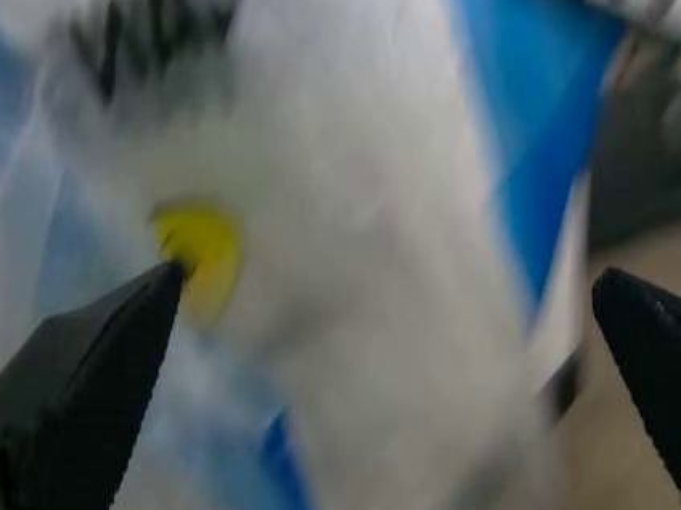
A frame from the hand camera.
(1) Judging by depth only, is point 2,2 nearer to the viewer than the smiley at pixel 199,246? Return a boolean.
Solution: true
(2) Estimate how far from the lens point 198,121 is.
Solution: 252 millimetres
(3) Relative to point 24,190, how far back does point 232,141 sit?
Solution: 50 millimetres
